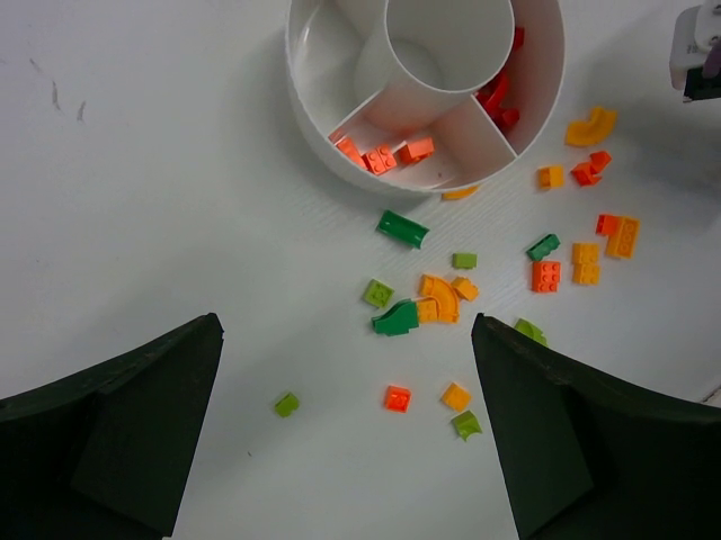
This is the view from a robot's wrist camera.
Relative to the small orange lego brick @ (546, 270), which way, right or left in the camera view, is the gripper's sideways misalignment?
Left.

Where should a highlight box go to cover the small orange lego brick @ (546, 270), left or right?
Right.

